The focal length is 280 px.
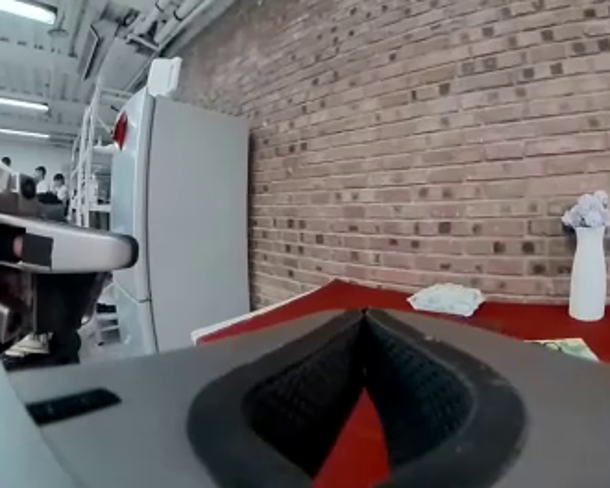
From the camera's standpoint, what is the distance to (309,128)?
116.9 centimetres

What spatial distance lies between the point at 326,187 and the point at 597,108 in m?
1.001

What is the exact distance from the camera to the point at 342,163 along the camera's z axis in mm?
1071

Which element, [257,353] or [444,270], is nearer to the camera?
[257,353]

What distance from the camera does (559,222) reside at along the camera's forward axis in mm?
585

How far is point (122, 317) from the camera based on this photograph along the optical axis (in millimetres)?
1349

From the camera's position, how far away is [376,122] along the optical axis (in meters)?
0.942

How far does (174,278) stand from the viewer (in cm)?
119.3

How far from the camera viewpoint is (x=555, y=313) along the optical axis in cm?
56.9

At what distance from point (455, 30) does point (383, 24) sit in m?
0.309

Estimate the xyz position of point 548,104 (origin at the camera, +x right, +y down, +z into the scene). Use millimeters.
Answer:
(683, -368, 537)

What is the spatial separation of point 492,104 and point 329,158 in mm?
660

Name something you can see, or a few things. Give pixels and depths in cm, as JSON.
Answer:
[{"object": "white vase", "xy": [588, 261], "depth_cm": 47.8}, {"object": "brick wall", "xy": [551, 76], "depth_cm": 50.8}]

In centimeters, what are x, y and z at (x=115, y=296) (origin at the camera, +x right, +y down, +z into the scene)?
(-99.0, 30.7, 141.6)

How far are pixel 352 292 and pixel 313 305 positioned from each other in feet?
0.556

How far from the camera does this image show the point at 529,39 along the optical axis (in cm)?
51.8

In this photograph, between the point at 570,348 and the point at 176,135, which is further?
the point at 176,135
